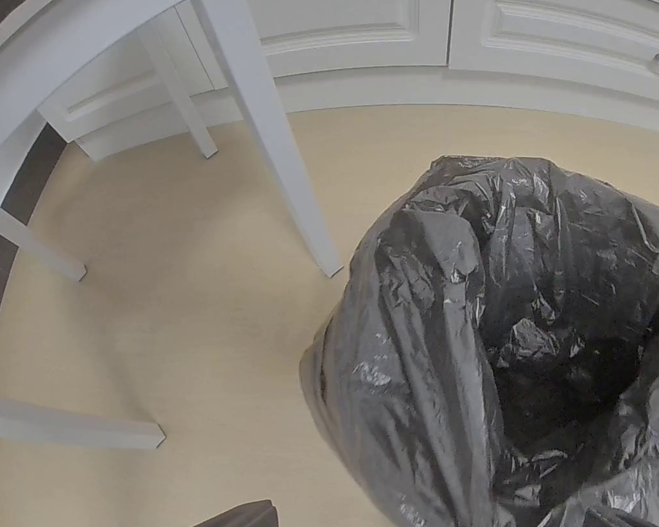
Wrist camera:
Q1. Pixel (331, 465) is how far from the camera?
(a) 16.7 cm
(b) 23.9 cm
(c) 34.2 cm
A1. (c) 34.2 cm

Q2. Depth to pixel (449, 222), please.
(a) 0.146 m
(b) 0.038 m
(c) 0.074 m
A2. (a) 0.146 m

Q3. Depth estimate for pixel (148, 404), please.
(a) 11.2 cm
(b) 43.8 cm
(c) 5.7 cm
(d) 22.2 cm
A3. (b) 43.8 cm

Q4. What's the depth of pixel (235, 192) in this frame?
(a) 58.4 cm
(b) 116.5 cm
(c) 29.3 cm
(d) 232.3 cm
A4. (a) 58.4 cm

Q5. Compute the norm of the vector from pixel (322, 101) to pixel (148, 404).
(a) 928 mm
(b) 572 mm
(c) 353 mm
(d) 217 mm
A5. (b) 572 mm

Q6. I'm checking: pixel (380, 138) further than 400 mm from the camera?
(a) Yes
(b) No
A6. (a) Yes

